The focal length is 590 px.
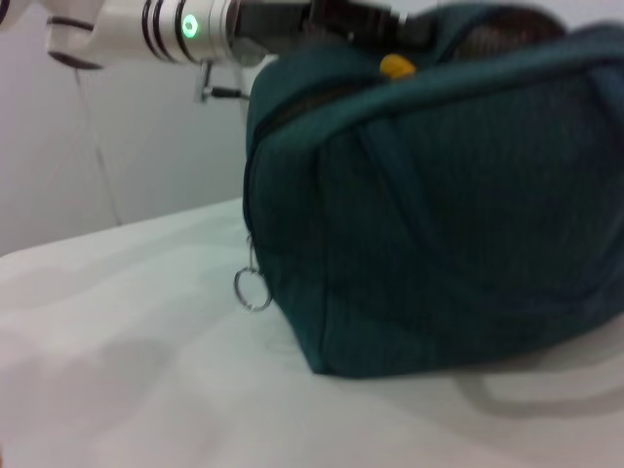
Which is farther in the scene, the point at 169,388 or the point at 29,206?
the point at 29,206

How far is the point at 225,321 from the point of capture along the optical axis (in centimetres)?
48.3

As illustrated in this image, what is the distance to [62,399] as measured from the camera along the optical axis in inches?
15.83

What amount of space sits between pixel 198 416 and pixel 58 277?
0.340 metres

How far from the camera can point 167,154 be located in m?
1.486

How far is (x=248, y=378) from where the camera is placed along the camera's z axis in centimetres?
39.8

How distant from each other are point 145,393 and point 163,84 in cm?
116.4

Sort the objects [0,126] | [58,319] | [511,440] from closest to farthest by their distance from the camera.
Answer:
1. [511,440]
2. [58,319]
3. [0,126]

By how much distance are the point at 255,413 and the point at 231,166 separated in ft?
4.092

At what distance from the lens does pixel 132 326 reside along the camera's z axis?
1.628 ft

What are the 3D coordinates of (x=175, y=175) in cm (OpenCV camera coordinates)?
(-36.4, -15.5, 151.2)

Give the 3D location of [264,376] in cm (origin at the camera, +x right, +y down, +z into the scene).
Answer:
(-3.6, 9.5, 39.8)

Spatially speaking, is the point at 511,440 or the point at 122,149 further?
the point at 122,149

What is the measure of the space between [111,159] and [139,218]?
16.7 centimetres

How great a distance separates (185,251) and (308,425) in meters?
0.361

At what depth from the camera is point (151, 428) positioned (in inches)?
14.13

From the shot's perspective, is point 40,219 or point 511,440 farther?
point 40,219

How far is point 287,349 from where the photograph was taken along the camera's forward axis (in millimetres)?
429

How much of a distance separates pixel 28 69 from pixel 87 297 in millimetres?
966

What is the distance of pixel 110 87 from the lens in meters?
1.391

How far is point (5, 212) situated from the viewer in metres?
1.404

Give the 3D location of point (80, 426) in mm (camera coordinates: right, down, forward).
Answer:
(-148, 118, 370)

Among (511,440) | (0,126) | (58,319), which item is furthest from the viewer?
(0,126)
